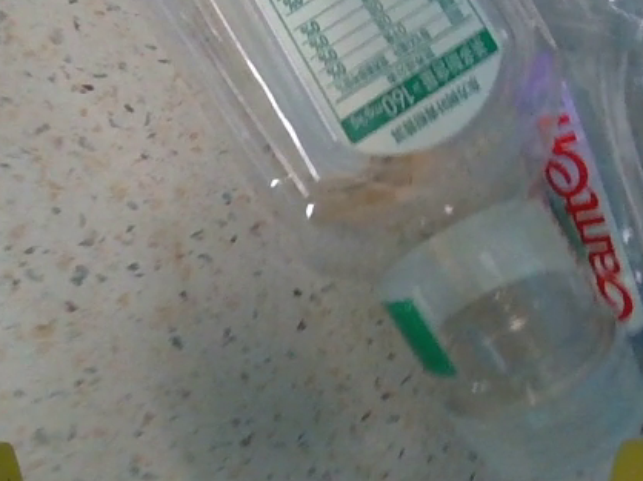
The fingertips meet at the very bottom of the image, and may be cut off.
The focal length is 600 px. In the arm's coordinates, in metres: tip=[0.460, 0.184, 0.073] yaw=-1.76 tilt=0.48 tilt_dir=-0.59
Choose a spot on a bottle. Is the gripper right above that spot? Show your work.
Bottle: at (376, 65)
Spot straight below the gripper: (266, 380)
Error right in the picture ≈ 0.011 m
Error up in the picture ≈ 0.062 m
Picture right, in the arm's axes = (cos(yaw), sin(yaw)) = (cos(-1.76), sin(-1.76)) = (-0.188, -0.982)
Picture up, in the arm's axes = (-sin(yaw), cos(yaw)) = (0.982, -0.188)
Move = error right × picture right + error up × picture up = 0.011 × (-0.188, -0.982) + 0.062 × (0.982, -0.188) = (0.059, -0.022) m
Target = tip + move = (0.460, 0.184) + (0.059, -0.022) = (0.519, 0.162) m
Distance to move = √(0.059² + (-0.022)²) = 0.063 m
Lined up (within 0.02 m)? 0.063 ≥ 0.02, so no
